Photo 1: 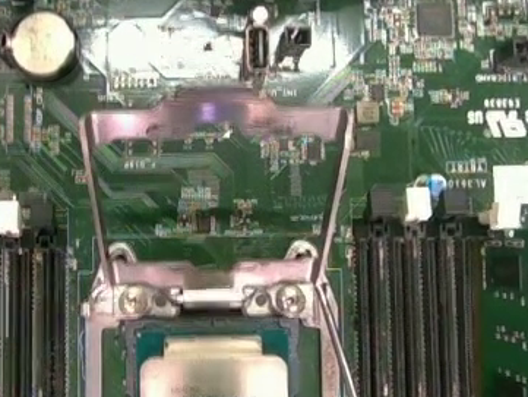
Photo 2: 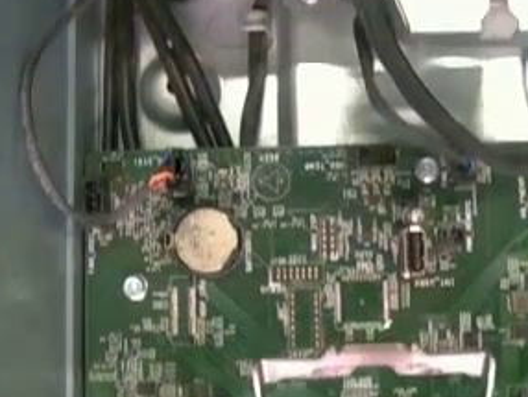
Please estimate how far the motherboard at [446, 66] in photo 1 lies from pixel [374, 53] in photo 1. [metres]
0.023 meters
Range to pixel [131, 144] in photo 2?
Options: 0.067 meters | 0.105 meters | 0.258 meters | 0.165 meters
0.258 meters
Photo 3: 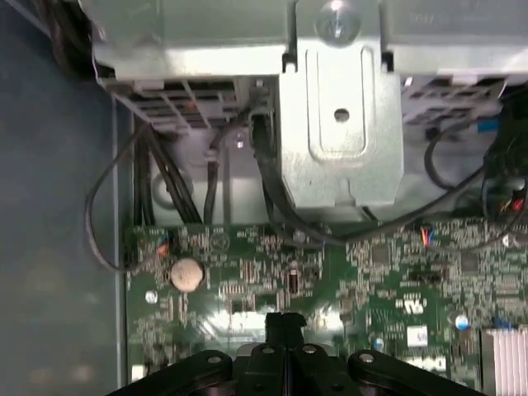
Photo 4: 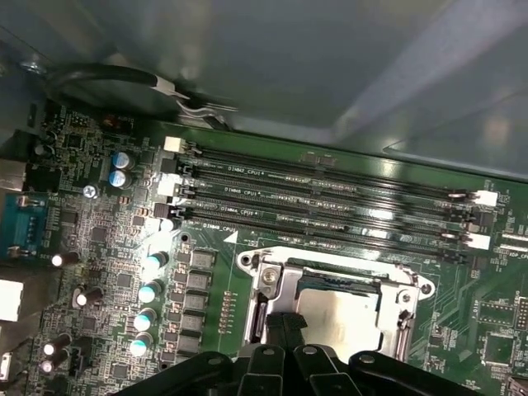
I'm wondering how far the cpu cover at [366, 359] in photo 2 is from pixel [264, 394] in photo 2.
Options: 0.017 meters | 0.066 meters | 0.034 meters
0.034 meters
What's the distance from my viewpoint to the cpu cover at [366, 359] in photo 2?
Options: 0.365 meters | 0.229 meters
0.229 meters
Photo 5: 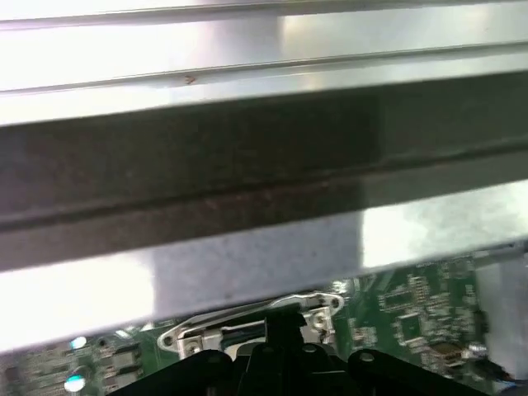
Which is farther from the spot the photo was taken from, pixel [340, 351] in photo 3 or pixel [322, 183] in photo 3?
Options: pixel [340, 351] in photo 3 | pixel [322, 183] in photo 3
pixel [340, 351] in photo 3
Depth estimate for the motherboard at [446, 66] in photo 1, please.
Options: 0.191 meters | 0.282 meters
0.191 meters
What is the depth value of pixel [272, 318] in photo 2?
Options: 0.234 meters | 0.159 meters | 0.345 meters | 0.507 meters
0.234 meters
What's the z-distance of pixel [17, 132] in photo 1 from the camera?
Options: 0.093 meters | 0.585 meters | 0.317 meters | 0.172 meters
0.172 meters
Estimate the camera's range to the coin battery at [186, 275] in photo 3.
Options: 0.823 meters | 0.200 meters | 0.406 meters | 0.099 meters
0.200 meters
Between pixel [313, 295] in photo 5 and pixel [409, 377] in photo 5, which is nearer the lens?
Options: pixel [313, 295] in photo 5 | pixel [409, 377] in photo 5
pixel [409, 377] in photo 5
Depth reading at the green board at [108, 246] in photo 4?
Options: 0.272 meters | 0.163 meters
0.163 meters
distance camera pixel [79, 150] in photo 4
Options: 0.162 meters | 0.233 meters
0.162 meters
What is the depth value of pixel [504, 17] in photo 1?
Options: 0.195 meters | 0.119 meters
0.195 meters
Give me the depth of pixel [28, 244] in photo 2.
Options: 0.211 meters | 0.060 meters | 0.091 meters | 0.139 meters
0.211 meters
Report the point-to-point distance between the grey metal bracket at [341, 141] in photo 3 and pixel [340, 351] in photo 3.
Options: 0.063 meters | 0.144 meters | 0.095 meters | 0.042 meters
0.144 meters
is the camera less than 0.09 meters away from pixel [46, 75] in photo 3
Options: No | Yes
No
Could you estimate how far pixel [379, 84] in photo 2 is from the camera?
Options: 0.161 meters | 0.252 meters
0.252 meters
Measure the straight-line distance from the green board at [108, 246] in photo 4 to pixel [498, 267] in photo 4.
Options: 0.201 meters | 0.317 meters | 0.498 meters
0.201 meters
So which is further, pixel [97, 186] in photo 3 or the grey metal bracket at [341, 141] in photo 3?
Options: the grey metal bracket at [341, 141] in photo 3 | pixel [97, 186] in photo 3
pixel [97, 186] in photo 3
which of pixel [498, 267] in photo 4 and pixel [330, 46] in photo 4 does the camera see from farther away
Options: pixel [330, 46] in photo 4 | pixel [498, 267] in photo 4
pixel [498, 267] in photo 4
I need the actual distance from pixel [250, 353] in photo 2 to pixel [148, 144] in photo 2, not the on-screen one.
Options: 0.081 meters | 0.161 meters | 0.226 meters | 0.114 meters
0.081 meters
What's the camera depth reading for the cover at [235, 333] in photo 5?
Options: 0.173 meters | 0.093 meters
0.173 meters
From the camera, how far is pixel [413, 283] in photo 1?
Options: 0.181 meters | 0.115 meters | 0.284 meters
0.181 meters
